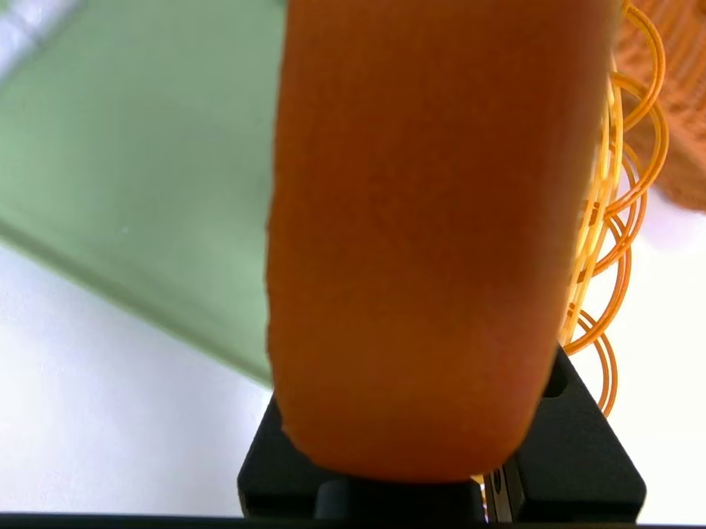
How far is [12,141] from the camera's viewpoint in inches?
9.11

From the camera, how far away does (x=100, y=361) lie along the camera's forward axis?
246mm

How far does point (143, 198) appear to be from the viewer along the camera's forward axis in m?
0.250

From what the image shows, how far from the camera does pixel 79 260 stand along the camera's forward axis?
0.792 ft

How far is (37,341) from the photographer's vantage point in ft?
0.780

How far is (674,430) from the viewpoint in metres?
0.376

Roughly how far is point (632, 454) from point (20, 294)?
1.384ft

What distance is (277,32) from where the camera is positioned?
0.879ft

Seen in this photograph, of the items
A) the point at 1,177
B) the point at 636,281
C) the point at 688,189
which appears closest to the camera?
the point at 1,177

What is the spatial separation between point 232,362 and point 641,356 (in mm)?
308

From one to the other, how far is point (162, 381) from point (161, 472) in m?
0.049

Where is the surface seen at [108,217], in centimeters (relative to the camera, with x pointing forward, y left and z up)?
(24.5, 12.3, 2.4)

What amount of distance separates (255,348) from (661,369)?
320 millimetres

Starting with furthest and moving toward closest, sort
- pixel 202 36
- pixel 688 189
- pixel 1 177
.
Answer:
pixel 688 189 > pixel 202 36 > pixel 1 177

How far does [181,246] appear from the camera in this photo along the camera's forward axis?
0.256 m

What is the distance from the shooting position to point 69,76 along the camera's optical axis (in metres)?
0.238

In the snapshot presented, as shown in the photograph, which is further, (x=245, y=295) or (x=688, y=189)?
(x=688, y=189)

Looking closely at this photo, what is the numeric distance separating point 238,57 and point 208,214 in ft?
0.285

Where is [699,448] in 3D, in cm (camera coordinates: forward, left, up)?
(38.6, -29.2, -15.5)

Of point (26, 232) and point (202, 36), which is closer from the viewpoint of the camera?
point (26, 232)

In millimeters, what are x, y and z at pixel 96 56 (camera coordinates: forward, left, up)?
(241, 127, 103)

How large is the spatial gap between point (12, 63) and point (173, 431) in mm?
193

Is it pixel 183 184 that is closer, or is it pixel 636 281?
pixel 183 184
